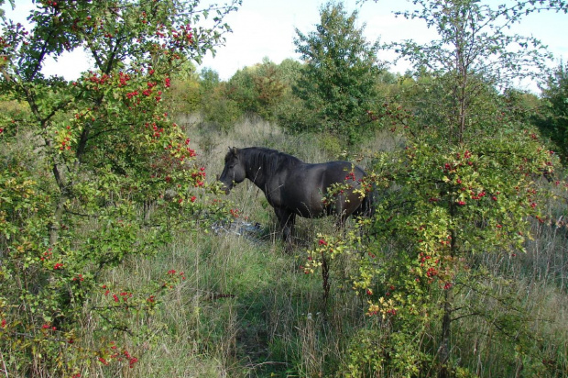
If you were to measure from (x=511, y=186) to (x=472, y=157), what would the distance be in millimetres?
313

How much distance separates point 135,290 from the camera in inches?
110

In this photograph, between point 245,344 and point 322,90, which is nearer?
point 245,344

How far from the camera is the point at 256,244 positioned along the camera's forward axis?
600cm

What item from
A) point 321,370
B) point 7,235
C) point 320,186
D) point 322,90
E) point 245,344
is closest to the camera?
point 7,235

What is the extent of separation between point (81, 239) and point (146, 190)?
1.89ft

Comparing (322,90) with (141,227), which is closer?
(141,227)

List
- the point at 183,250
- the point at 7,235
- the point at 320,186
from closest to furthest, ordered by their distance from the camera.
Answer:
the point at 7,235, the point at 183,250, the point at 320,186

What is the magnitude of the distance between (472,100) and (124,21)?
2416mm

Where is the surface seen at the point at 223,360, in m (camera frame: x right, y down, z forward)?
(-0.49, 1.38, 3.41)

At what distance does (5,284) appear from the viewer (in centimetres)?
293

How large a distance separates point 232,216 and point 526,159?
2025mm

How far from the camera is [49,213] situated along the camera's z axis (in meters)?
2.77

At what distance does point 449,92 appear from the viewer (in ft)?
10.2

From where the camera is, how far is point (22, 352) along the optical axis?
8.91 feet

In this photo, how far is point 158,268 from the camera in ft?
15.3

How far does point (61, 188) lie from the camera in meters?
2.66

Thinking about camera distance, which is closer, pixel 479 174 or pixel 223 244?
pixel 479 174

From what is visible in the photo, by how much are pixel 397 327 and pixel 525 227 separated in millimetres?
1083

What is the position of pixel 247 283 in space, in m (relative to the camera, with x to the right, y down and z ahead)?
(-0.42, 1.09, 4.86)

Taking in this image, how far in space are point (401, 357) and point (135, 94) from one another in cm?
227

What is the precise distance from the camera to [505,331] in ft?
8.76

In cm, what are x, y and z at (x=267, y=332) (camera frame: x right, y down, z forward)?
(-16, 136, 400)
